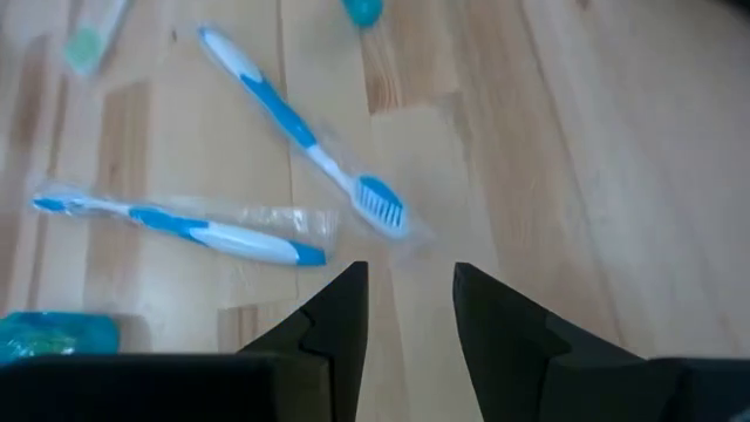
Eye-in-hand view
<question>Left or right of the gripper: the green toothbrush near 89,42? Reply in plain English.</question>
<answer>Hmm, left.</answer>
<question>In the wrist view, how should the gripper be shifted to sit in line with the blue-and-white toothbrush near 379,204? Reply in plain English.</question>
<answer>Correction is 0.9cm to the left and 0.2cm up.</answer>
<question>find the forward offset of the blue-and-white toothbrush near 379,204 from the fingertips along the tool axis
Reply in plain English.</question>
<answer>The blue-and-white toothbrush near 379,204 is 5.6cm ahead.</answer>
<question>how far do I still have to push forward to be even with the green toothbrush near 89,42
Reply in plain English.</question>
<answer>19.6cm from the fingertips.</answer>
